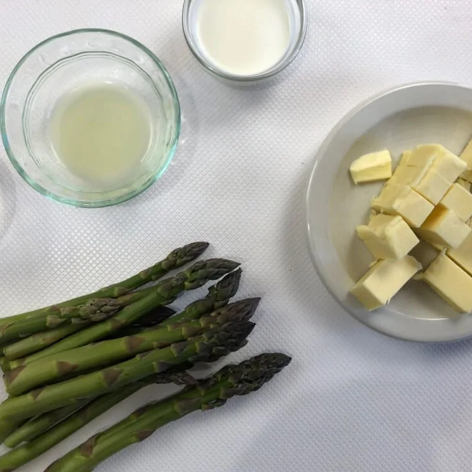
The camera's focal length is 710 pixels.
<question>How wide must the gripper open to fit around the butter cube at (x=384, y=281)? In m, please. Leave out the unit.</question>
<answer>0.021</answer>
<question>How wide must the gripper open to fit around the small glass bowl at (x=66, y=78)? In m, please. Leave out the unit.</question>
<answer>0.104</answer>
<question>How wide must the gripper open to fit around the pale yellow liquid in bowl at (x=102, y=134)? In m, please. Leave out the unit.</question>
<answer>0.059</answer>
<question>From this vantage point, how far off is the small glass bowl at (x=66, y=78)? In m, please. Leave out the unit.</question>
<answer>0.416</answer>
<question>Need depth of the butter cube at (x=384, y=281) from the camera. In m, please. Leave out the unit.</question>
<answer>0.387</answer>
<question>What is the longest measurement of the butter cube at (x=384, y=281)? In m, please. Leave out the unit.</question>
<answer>0.038</answer>
